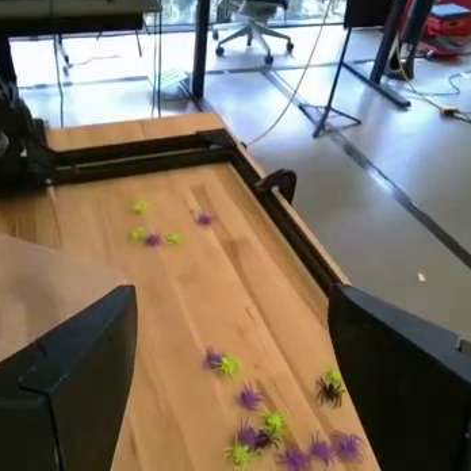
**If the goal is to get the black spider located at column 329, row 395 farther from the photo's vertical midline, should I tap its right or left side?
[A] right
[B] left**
[B]

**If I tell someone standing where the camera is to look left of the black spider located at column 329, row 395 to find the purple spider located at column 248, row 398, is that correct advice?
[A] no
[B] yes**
[B]

